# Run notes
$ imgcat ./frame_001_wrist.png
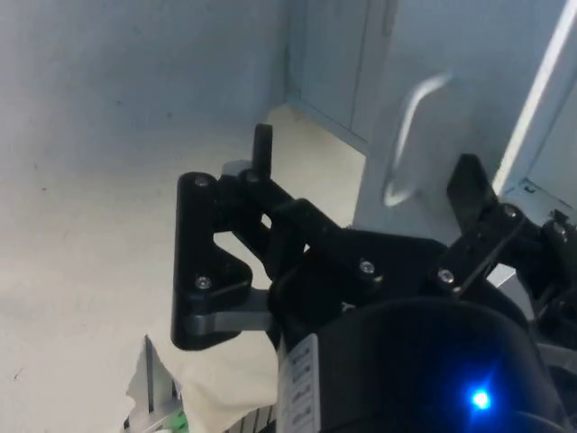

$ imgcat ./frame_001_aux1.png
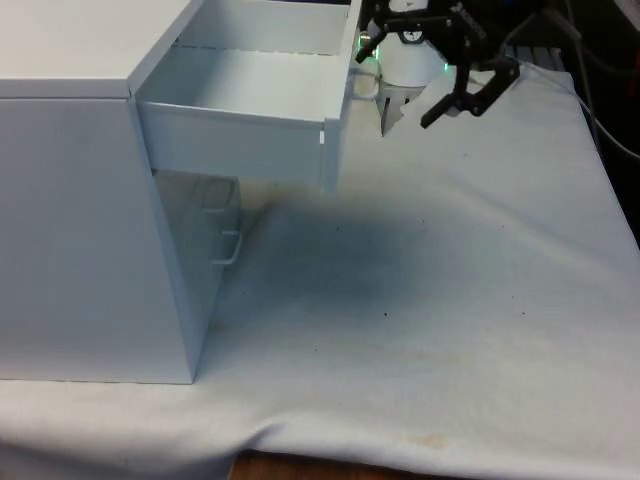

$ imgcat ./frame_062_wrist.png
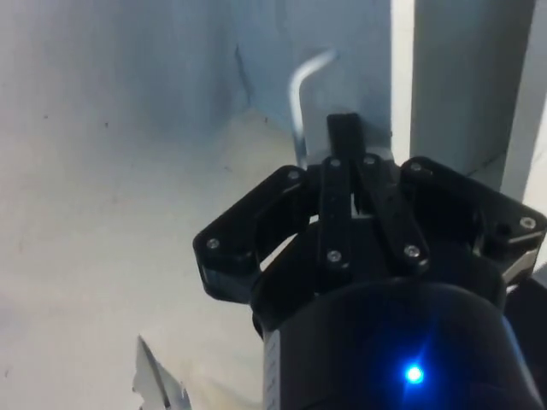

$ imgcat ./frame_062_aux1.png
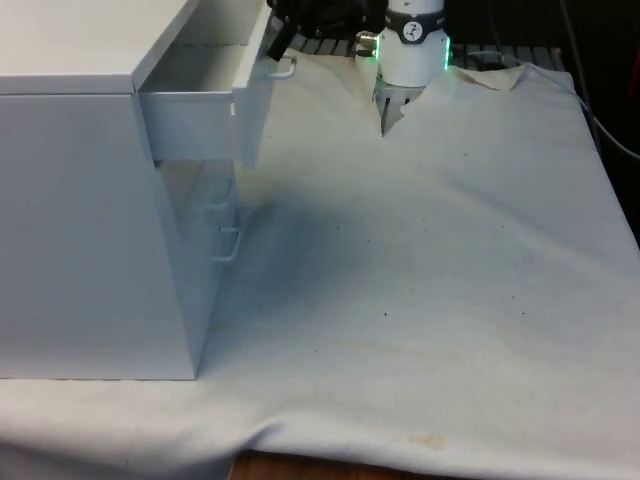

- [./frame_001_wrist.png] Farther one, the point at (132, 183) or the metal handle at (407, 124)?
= point at (132, 183)
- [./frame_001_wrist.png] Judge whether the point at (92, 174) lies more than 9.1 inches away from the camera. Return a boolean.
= True
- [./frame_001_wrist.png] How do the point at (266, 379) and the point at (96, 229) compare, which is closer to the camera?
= point at (96, 229)
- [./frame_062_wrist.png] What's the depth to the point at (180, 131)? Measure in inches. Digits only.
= 22.0
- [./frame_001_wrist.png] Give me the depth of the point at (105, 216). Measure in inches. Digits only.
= 21.1
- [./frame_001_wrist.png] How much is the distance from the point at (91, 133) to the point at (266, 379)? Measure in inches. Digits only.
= 27.3
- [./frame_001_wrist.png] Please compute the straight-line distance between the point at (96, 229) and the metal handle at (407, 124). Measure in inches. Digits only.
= 15.1
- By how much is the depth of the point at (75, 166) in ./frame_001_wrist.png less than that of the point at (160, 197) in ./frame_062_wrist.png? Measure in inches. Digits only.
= 4.4
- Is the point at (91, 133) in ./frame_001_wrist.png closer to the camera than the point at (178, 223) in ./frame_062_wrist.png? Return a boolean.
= True
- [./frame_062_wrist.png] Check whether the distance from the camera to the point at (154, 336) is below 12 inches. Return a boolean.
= False
